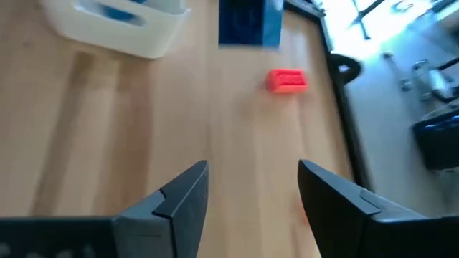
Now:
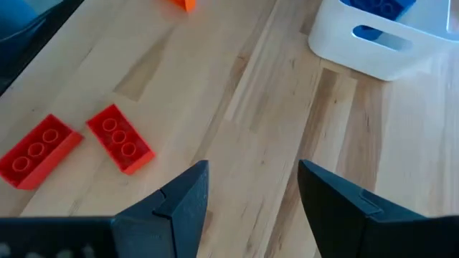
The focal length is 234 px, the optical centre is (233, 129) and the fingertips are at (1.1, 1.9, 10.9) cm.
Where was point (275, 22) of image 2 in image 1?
out of view
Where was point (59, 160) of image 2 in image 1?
out of view
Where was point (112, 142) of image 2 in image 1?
out of view
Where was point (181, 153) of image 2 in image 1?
out of view
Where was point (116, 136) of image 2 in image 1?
out of view
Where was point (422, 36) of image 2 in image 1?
[148, 11]
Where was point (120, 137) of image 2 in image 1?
out of view
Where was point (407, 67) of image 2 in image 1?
[156, 42]
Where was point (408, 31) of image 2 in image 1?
[133, 5]
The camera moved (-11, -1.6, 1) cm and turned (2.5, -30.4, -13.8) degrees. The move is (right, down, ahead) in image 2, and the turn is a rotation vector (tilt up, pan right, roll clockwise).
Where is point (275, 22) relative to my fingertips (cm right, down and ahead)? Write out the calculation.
Match in image 1: out of view, so can't triangulate
Depth by eye ≈ 30.7 cm
Right of the camera ≈ 5.5 cm
Down from the camera ≈ -14.2 cm
Offset = (right, down, depth) − fingertips = (5.5, -14.2, 30.7) − (1.1, 1.9, 10.9) = (4.4, -16.1, 19.8) cm
Between the fingers? no
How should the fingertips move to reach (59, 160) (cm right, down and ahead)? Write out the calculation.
Match in image 1: out of view, so can't triangulate
Depth by eye ≈ 21.9 cm
Right of the camera ≈ -16.6 cm
Down from the camera ≈ 2.9 cm
Offset = (right, down, depth) − fingertips = (-16.6, 2.9, 21.9) − (1.1, 1.9, 10.9) = (-17.7, 1.0, 11.0) cm
Between the fingers? no
